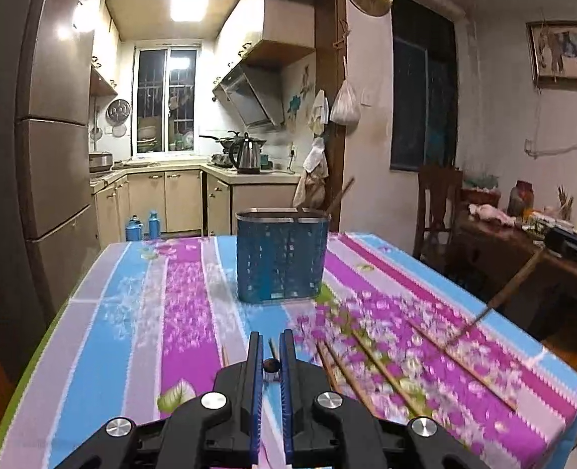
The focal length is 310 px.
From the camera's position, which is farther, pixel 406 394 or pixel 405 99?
pixel 405 99

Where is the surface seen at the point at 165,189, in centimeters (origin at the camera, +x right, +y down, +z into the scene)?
(-125.9, -47.8, 300.0)

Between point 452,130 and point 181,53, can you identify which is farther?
point 181,53

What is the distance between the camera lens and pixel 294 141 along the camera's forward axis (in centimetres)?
226.4

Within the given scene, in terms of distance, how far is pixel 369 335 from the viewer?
427 millimetres

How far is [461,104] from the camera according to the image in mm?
2126

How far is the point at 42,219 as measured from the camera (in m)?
0.694

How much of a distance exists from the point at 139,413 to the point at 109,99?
3612mm

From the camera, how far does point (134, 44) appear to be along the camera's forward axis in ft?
9.201

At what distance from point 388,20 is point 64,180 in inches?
78.86

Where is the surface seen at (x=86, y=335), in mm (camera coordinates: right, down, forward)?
(-291, 142, 359)

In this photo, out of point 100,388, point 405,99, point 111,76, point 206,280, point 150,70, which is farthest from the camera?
point 150,70

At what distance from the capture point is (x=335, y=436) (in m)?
0.065

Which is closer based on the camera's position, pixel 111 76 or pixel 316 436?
pixel 316 436

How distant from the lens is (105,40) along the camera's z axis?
195.0 centimetres

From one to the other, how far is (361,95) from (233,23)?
4.803 feet

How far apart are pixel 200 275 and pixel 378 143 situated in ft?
5.049

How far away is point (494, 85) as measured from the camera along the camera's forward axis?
1873mm

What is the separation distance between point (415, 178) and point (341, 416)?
2.152m

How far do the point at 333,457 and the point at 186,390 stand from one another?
0.292 meters

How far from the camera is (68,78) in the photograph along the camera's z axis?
0.787 meters

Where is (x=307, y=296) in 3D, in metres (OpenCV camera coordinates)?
(0.034, 0.106, 0.524)

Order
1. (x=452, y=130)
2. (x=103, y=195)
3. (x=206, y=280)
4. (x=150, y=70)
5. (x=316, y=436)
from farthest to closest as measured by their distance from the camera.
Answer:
(x=150, y=70)
(x=452, y=130)
(x=103, y=195)
(x=206, y=280)
(x=316, y=436)
